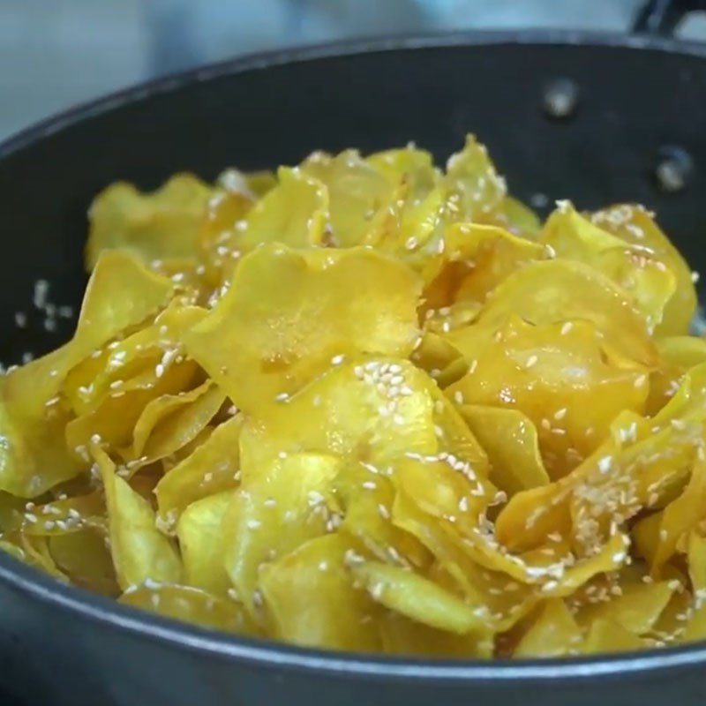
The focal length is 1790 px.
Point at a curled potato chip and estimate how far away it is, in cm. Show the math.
Pixel: (303, 319)
Endpoints: (193, 356), (416, 281)
Span in pixels = √((416 - 193)² + (356 - 281)²) = 235 px
Actual span ≈ 6.0 cm
Depth = focal length · actual span / span in pixels = 1790 · 6.0 / 235 = 45.7 cm
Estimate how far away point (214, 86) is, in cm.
60.0
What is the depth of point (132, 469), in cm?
47.3
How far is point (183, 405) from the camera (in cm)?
47.4
